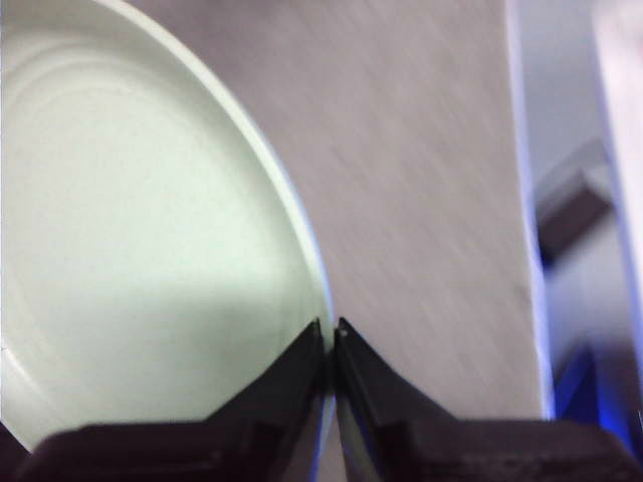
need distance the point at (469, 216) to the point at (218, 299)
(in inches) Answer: 7.8
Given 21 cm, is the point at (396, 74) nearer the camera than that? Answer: no
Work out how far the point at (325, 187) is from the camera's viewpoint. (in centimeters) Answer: 34.7
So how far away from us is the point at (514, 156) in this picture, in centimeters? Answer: 31.0
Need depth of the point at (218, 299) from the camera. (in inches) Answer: 6.2
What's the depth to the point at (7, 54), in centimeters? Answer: 14.5
